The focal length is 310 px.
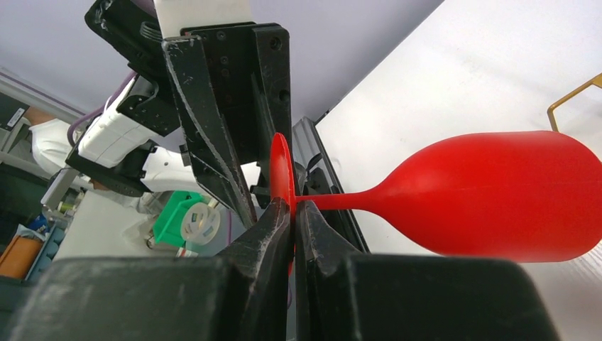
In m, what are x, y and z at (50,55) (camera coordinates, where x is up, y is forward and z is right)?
(0.212, 0.567, -0.466)

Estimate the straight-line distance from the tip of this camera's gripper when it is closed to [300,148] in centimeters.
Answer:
56.9

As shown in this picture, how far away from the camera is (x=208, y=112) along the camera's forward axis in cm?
17.9

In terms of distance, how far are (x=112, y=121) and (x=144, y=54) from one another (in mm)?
154

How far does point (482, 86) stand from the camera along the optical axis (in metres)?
0.446

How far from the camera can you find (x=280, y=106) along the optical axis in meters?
0.195

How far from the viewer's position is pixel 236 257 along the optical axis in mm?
78

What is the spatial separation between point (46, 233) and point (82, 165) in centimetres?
228.6

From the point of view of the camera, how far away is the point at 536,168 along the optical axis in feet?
0.511

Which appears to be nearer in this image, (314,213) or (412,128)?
(314,213)

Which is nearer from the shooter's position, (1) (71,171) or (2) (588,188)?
(2) (588,188)

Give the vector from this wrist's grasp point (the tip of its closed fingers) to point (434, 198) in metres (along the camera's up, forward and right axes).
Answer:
(0.003, 0.007, 0.072)

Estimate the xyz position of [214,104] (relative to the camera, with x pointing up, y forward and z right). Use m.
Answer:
(0.038, 0.181, -0.050)

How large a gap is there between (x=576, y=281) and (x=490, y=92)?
0.262 metres

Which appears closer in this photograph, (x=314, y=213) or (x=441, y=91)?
(x=314, y=213)

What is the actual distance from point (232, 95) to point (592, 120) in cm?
38.2

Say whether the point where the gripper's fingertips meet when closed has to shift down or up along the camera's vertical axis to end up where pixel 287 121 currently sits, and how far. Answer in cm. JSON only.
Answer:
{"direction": "up", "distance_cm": 4.9}

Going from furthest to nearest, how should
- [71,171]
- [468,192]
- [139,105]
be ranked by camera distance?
[71,171]
[139,105]
[468,192]

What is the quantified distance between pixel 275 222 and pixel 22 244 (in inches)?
101.01

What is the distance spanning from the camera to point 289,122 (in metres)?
0.198

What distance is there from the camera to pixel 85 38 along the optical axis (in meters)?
0.557

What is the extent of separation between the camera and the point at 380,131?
56.0 cm

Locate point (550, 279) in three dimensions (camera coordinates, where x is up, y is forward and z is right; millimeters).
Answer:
(-107, 294, 244)

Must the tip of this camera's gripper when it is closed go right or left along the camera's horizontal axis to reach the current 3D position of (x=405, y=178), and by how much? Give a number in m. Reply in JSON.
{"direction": "right", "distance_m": 0.060}

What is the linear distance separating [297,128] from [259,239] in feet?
2.247

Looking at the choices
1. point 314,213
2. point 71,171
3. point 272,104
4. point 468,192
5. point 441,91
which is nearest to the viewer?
point 314,213

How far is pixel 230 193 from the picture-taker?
20.1cm
